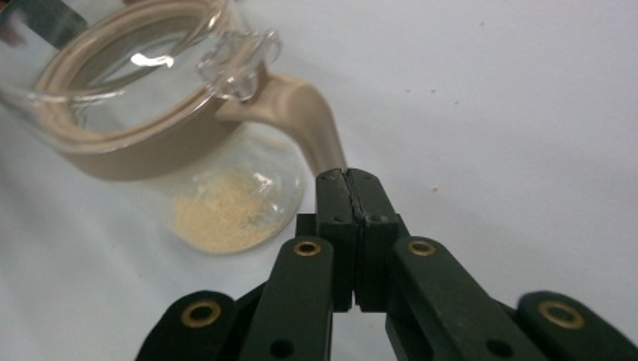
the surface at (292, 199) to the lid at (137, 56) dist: 9.9 cm
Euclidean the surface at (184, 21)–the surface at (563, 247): 18.7 cm
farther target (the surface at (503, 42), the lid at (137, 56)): The surface at (503, 42)
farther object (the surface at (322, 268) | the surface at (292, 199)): The surface at (292, 199)
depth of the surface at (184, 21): 13.1 cm
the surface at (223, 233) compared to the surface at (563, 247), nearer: The surface at (563, 247)
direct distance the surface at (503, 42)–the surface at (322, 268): 22.2 cm
